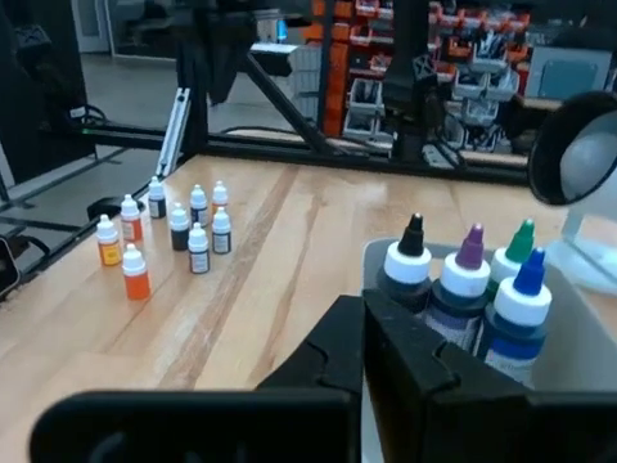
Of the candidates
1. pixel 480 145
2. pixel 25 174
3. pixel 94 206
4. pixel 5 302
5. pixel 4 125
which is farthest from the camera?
pixel 25 174

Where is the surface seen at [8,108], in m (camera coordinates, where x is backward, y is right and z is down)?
(-2.438, -1.734, -0.710)

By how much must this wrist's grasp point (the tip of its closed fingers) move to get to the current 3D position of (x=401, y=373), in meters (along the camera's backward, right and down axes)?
(0.039, 0.002, 0.005)

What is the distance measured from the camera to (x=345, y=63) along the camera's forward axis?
232.3cm

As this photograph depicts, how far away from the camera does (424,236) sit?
493 millimetres

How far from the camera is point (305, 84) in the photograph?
2.629 meters

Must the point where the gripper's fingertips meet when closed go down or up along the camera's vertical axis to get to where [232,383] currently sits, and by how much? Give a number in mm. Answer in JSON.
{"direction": "down", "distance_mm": 84}

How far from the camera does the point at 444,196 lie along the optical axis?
61.1 centimetres

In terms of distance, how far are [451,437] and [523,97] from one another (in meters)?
2.367

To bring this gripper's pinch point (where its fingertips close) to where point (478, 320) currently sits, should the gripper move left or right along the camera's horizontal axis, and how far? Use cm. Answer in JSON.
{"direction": "right", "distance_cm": 9.0}

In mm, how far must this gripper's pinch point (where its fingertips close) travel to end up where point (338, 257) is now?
330

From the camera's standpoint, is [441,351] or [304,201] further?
[304,201]

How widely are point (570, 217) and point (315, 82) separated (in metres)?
2.297

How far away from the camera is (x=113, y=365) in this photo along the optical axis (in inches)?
11.51

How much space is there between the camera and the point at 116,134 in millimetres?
737

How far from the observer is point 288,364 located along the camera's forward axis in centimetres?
6.6

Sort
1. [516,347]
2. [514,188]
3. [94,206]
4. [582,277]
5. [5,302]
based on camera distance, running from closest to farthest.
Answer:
1. [516,347]
2. [5,302]
3. [582,277]
4. [94,206]
5. [514,188]

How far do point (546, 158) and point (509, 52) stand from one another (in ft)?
6.315

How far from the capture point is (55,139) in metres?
0.742

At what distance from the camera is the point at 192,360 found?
299mm

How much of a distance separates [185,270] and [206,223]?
3.73 inches

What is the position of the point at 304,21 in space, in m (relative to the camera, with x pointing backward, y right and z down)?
(-0.385, -0.004, -0.195)

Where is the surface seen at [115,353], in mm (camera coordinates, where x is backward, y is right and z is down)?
(-302, -139, 88)

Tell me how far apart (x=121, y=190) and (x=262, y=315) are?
259.0 centimetres

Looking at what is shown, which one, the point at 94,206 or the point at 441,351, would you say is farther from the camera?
the point at 94,206

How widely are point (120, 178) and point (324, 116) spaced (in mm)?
1450

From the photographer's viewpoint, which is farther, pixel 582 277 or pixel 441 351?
pixel 582 277
